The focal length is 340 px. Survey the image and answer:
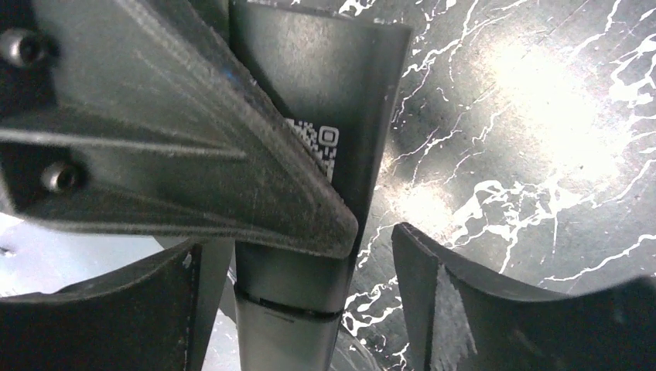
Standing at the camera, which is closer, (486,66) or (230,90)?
(230,90)

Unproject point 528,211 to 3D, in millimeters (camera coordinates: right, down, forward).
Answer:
(162, 18, 269)

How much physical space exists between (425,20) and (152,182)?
25.1 centimetres

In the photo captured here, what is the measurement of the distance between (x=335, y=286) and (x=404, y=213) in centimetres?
21.2

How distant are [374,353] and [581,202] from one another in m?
0.245

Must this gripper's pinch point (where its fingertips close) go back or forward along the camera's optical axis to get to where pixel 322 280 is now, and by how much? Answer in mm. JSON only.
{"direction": "back", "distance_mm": 46}

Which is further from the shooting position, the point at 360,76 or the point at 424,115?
the point at 424,115

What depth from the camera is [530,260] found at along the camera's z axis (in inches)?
10.95

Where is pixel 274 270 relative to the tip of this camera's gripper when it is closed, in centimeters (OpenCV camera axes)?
(-0.9, 0.8, -4.5)

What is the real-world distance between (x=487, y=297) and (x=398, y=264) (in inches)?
2.86

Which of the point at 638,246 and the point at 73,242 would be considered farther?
the point at 73,242

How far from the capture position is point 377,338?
0.353m

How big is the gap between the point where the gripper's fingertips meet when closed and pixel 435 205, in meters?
0.178

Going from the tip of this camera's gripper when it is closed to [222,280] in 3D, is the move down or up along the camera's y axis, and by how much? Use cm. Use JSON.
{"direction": "down", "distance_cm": 2.0}

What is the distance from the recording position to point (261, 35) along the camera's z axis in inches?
2.89

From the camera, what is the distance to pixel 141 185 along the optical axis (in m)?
0.081

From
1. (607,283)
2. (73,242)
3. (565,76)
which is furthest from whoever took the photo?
(73,242)

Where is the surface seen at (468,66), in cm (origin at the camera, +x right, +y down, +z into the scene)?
(10.8, -9.4, 25.8)

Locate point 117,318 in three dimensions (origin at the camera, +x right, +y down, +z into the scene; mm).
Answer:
(-43, 26, 67)

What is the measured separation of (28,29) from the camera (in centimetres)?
6.3

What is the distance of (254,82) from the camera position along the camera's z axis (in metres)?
0.072

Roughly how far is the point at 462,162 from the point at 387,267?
0.400ft

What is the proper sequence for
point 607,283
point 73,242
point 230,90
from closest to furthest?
point 230,90
point 607,283
point 73,242

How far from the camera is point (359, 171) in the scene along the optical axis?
3.20 inches

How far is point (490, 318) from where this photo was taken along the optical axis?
0.203ft

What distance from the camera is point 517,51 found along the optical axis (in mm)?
244
